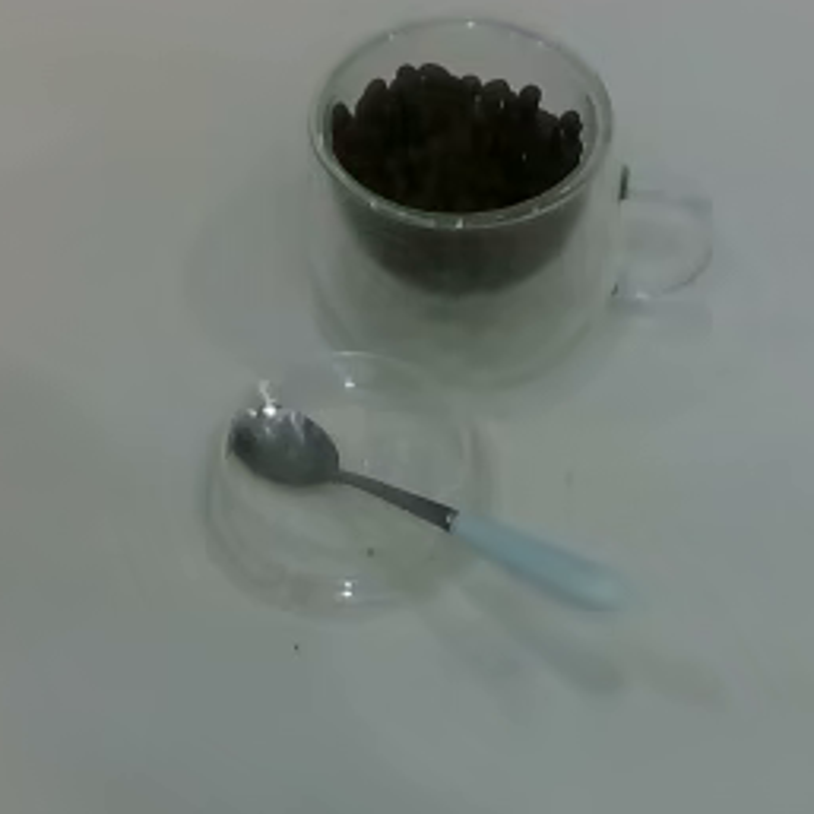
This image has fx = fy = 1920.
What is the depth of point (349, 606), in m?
0.555
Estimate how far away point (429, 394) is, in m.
0.596
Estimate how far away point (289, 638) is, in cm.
54.9
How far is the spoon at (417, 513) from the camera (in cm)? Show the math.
Physical size ≈ 12.6 cm
Edges: (236, 415), (595, 609)
Size in the image = √((595 − 236)² + (609 − 415)²) = 408 px
Distance = focal length × physical size / size in the image = 1920 × 12.6 / 408 = 59.3 cm
